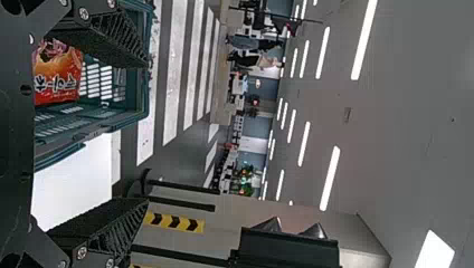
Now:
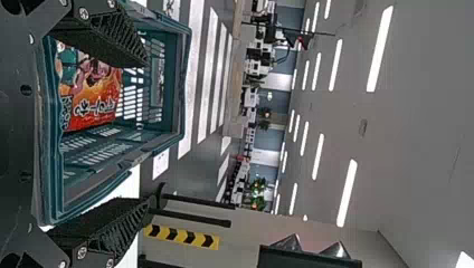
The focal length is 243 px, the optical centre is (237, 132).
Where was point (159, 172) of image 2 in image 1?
[143, 158]
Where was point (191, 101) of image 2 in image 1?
[176, 87]
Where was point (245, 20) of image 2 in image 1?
[233, 5]
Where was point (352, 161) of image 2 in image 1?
[336, 148]
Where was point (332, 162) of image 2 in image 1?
[317, 149]
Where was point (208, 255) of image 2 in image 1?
[193, 238]
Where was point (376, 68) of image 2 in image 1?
[360, 56]
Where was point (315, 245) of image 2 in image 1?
[296, 226]
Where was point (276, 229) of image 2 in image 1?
[260, 213]
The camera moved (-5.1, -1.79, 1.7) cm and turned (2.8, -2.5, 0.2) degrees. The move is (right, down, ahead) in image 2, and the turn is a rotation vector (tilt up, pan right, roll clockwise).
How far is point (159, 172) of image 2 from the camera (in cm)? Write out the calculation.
Same point in image 1: (143, 158)
Lens distortion: small
Without the rotation = (143, 158) rotated by (-2.8, 2.5, -0.2) degrees = (155, 170)
Disparity in x = 155 - 159 = -4 px, too small to triangulate
Estimated depth ≈ 272.1 cm
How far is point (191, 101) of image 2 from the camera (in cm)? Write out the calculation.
Same point in image 1: (176, 87)
Lens distortion: small
Without the rotation = (176, 87) rotated by (-2.8, 2.5, -0.2) degrees = (187, 100)
Disparity in x = 187 - 191 = -4 px, too small to triangulate
Estimated depth ≈ 350.6 cm
